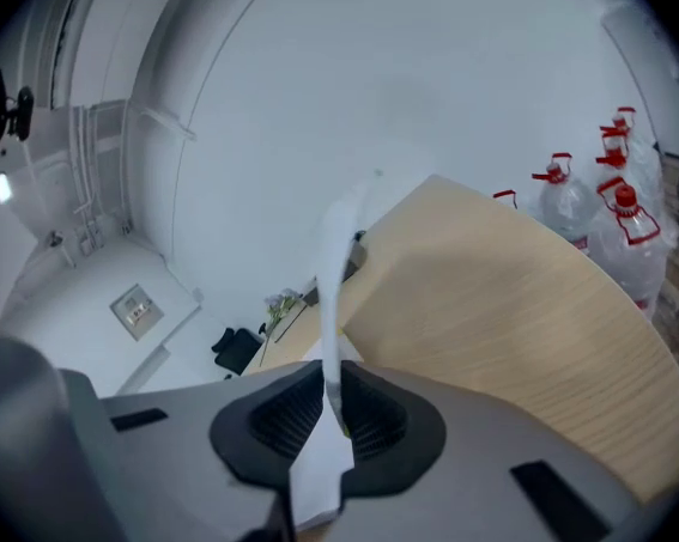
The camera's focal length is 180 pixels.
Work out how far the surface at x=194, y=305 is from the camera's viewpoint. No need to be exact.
187 centimeters.

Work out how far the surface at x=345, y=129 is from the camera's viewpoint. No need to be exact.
68 centimeters.

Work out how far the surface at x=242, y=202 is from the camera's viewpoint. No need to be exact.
103 centimeters.

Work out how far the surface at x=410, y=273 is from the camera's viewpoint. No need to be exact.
28 centimeters.

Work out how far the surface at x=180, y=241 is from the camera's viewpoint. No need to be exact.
148 centimeters.

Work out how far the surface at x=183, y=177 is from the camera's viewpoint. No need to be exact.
105 centimeters.

